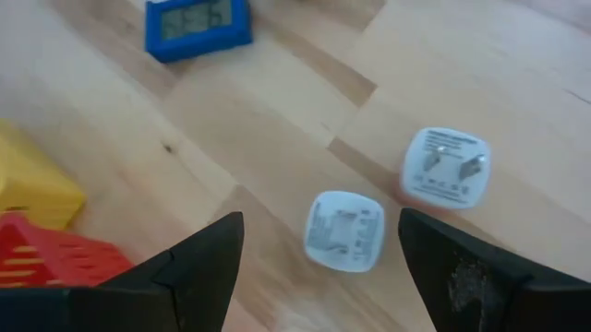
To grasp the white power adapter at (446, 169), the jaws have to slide right.
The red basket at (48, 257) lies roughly 107 millimetres from the fingertips.
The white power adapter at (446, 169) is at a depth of 111 millimetres.
